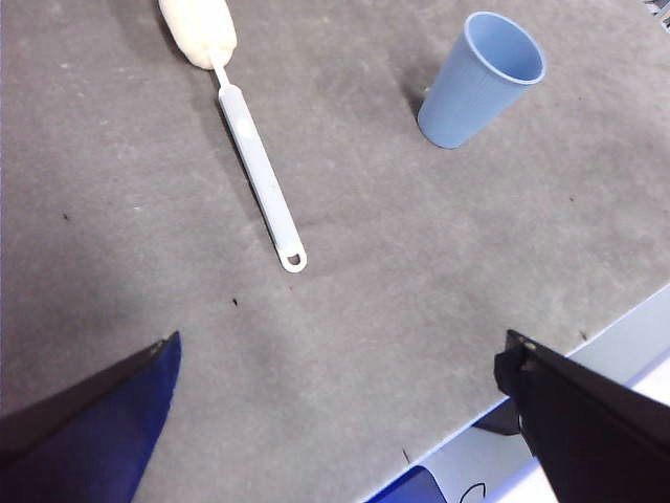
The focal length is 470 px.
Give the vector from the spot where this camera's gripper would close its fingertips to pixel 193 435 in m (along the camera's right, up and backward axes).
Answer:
(-0.090, -0.083, -0.154)

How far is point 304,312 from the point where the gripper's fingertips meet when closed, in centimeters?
21.8

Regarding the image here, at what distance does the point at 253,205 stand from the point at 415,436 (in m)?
0.21

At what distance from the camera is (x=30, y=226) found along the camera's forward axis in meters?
0.31

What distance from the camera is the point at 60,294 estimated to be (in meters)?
0.29

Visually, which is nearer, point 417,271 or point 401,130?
point 417,271

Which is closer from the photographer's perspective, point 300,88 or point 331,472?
point 331,472

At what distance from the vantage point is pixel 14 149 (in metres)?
0.32

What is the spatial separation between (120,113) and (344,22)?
0.896 feet

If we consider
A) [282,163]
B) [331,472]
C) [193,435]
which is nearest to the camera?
[193,435]

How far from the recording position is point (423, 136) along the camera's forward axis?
484 mm

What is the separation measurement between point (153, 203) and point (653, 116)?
0.69 metres

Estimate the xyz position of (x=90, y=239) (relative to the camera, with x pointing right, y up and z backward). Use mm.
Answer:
(-167, 8, -316)

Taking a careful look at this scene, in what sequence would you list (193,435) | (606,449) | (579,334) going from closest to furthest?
(606,449) → (193,435) → (579,334)

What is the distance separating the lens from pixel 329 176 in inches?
16.32

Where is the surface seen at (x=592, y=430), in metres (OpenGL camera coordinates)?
(0.049, -0.035, -0.095)

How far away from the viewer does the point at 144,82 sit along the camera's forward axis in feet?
1.28

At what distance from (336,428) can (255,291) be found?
0.11m

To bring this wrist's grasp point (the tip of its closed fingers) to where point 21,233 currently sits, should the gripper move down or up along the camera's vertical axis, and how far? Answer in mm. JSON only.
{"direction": "up", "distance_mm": 39}

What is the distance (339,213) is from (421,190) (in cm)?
9.3

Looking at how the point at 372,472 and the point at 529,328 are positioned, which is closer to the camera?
the point at 372,472

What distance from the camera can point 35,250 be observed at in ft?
0.98

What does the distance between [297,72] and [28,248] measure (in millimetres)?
280

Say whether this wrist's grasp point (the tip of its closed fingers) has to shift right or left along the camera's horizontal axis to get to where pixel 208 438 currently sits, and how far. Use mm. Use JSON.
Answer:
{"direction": "left", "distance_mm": 81}

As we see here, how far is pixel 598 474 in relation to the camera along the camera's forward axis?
9.4cm

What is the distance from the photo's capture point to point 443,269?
41.4 cm

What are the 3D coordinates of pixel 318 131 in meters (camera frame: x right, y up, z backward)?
(-0.022, 0.110, -0.435)
